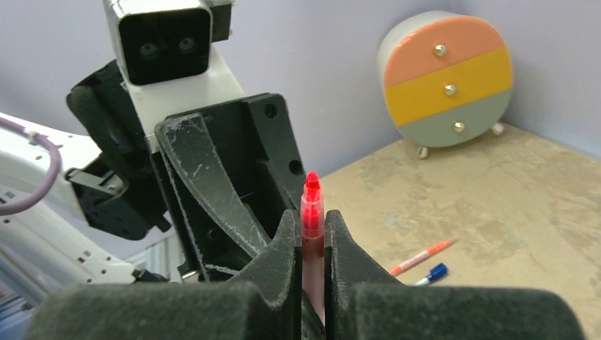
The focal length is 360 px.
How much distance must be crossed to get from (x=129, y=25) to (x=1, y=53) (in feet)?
2.075

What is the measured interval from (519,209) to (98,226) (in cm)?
57.2

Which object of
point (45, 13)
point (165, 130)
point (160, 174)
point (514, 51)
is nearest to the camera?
point (165, 130)

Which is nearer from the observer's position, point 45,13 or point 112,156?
point 112,156

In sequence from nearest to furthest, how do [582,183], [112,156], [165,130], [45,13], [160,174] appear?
[165,130] → [160,174] → [112,156] → [582,183] → [45,13]

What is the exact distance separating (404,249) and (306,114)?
1.226 feet

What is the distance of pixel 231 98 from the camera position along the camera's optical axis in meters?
0.201

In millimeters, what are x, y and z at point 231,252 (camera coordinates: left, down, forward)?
(35, 41, 185)

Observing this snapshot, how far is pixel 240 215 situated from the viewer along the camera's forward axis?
16.7cm

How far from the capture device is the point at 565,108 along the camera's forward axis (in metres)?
0.635

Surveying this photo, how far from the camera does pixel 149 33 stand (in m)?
0.164

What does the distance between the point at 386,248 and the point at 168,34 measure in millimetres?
499

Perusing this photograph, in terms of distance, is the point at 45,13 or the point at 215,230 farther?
the point at 45,13

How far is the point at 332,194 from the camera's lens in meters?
0.751

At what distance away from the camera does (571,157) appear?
1.996 ft

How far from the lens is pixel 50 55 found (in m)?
0.634

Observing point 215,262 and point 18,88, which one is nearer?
point 215,262

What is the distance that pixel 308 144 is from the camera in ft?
2.735

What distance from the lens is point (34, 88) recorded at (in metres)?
0.647

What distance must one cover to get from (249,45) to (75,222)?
0.490 m

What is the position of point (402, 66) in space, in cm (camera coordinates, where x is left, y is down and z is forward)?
(-18.4, -18.6, 64.7)

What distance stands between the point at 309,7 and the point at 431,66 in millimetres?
266

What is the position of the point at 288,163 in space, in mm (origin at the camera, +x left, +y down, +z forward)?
(6, -3, 189)
